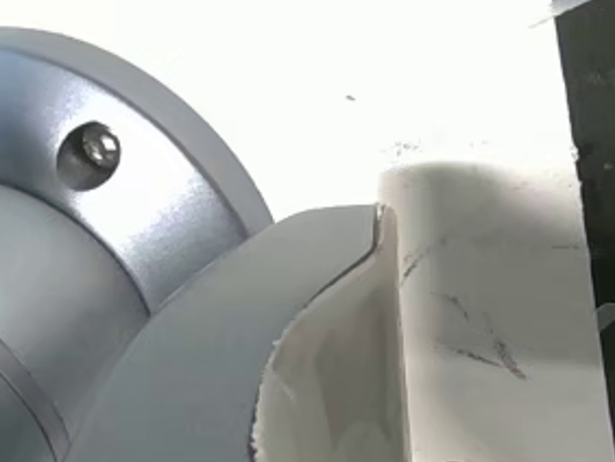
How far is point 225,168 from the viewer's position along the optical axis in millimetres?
177

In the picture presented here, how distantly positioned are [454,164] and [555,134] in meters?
0.020

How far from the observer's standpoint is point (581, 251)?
161 millimetres

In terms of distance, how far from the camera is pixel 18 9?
0.592 ft

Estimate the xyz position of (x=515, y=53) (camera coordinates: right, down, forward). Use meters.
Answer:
(0.036, -0.030, 0.146)

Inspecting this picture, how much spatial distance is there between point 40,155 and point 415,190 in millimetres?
74

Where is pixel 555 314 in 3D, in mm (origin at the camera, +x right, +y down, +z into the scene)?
(51, 17, 171)

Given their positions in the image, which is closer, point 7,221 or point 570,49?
point 570,49

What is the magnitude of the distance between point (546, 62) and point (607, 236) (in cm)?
3.6

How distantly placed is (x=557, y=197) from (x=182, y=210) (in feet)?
0.245

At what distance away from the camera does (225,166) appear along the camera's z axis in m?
0.177

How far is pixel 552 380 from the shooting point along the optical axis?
18.0 centimetres

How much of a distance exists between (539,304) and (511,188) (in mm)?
27

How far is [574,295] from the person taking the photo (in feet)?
0.547

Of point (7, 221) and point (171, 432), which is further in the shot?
point (7, 221)

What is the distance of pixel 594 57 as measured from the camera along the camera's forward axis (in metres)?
0.141

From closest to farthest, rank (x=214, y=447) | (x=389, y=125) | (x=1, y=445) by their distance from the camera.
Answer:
(x=214, y=447), (x=1, y=445), (x=389, y=125)

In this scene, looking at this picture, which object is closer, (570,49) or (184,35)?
(570,49)

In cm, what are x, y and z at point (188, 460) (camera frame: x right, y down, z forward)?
(-1.1, 2.1, 7.6)

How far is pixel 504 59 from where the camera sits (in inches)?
5.81

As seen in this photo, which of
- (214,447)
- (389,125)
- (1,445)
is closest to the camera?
(214,447)

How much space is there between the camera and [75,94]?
0.172 m

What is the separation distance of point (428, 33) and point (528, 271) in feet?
0.169
